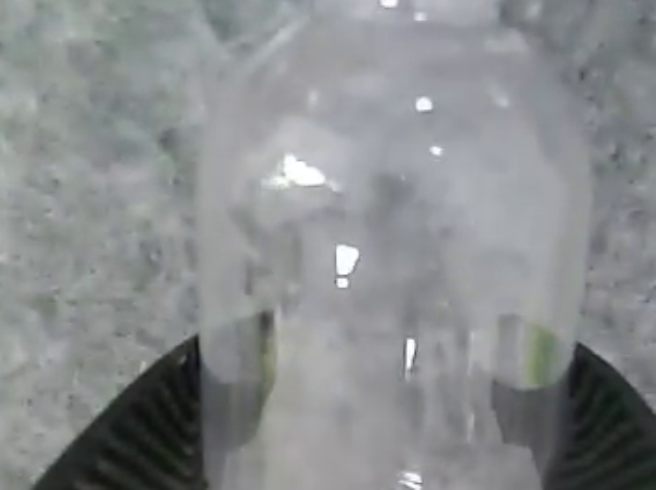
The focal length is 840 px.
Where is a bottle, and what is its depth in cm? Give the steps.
Pixel: (394, 177)
Edge pixels: (199, 252), (586, 252)
Apparent size = 586 - 199 = 387 px
Real size ~ 6.6 cm
Distance = focal length * real size / apparent size = 840 * 6.6 / 387 = 14.3 cm
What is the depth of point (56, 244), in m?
0.15
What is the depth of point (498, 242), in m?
0.14
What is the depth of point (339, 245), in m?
0.13
